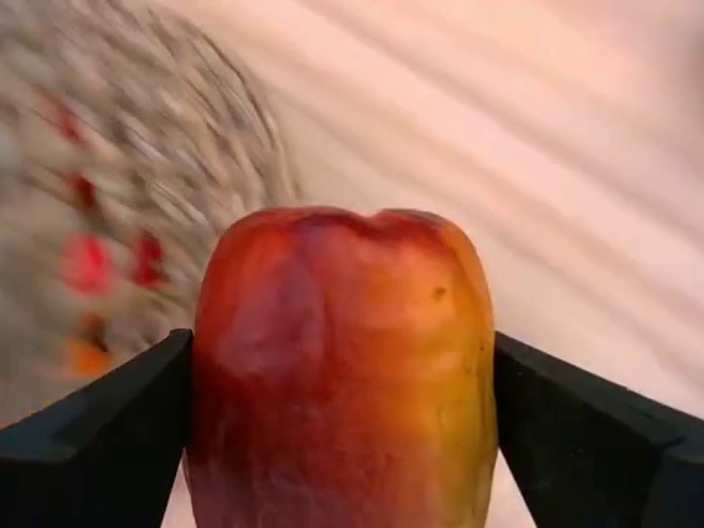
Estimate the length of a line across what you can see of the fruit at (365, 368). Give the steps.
True span: about 5.7 cm
Edges: (194, 368), (492, 368)
Apparent span = 492 - 194 = 298 px
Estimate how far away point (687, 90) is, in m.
0.226
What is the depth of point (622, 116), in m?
0.234
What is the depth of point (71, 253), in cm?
32.4
